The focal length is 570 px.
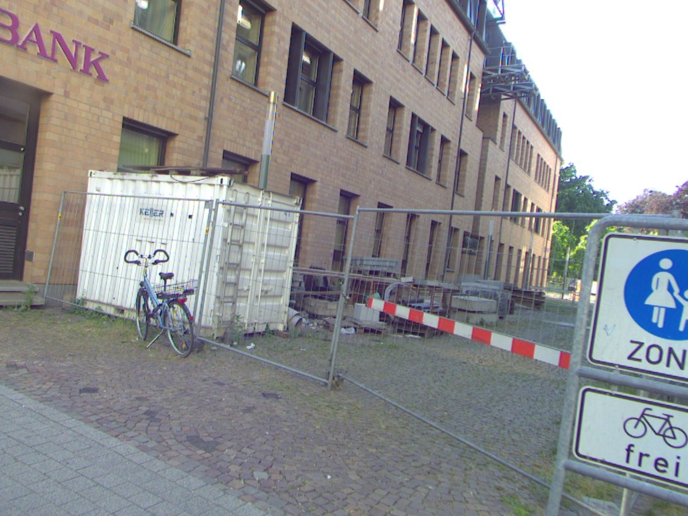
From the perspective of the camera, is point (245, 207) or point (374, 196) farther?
point (374, 196)

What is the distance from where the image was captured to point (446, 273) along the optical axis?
95.6 feet

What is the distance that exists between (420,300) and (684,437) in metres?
7.79

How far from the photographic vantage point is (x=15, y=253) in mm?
9042

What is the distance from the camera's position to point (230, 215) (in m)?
8.23

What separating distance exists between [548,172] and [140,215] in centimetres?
4814

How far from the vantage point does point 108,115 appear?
394 inches

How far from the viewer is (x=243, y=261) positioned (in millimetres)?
8718

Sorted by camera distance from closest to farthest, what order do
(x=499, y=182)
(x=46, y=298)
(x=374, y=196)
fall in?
(x=46, y=298) → (x=374, y=196) → (x=499, y=182)

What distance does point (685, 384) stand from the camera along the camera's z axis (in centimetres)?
258

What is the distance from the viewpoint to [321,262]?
17.7m

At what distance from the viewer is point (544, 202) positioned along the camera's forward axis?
5125 centimetres

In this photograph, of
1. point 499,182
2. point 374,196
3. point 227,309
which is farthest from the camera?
point 499,182

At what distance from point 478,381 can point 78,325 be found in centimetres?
590

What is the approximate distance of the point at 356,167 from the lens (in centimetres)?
1916

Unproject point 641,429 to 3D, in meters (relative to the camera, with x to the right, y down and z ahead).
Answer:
(3.32, 1.86, 6.89)

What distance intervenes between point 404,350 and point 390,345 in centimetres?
26

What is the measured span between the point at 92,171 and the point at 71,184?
60cm

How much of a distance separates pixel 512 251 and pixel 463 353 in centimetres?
3336

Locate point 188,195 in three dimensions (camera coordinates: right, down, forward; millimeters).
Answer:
(-2354, -910, 8339)

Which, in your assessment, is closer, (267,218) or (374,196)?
(267,218)

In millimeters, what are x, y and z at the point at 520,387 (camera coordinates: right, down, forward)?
(2395, 1711, 8184)

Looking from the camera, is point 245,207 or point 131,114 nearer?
point 245,207
